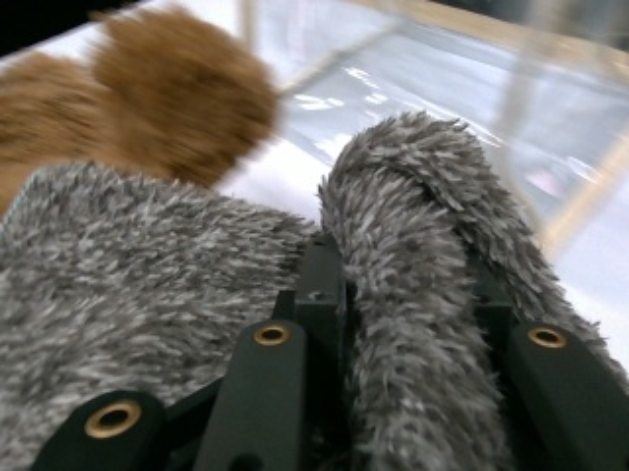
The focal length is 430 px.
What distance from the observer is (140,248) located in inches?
5.26

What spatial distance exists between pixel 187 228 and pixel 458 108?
9.78 inches

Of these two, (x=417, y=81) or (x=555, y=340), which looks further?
(x=417, y=81)

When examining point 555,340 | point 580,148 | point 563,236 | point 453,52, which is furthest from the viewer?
point 453,52

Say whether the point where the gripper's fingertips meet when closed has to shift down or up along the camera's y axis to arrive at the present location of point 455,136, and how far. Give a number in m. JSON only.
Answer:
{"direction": "up", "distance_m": 0.030}

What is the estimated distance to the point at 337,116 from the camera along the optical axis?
330 millimetres

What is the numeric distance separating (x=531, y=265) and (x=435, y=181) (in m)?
0.03

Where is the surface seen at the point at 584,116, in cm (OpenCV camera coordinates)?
(18.9, -8.3, 28.5)

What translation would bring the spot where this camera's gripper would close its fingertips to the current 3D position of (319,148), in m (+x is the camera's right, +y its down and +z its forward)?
(-0.012, -0.070, 0.198)

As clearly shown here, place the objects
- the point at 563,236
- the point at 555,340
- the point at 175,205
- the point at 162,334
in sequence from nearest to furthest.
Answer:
the point at 555,340 < the point at 162,334 < the point at 175,205 < the point at 563,236

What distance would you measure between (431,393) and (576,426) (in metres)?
0.02

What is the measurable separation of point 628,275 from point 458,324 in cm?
18.7

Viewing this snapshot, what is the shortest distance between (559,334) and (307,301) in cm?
4.2

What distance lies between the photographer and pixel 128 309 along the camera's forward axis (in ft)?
0.37

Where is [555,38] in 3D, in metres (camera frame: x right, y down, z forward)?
(0.210, -0.172, 0.356)

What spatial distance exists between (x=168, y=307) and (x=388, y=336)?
0.06 m

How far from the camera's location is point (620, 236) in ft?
0.71

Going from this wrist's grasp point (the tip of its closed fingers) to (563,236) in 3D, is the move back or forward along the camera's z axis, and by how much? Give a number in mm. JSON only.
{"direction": "forward", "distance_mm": 111}

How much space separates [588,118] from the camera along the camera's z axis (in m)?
0.28

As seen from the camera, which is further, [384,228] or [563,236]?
[563,236]

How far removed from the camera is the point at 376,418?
62 millimetres

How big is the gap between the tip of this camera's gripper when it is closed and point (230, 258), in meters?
0.04

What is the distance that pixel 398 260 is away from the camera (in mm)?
80

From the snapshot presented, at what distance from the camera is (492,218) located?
88 millimetres

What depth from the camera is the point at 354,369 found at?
72mm

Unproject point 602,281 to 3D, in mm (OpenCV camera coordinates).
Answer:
(144, 23, 203)

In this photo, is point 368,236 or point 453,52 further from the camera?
point 453,52
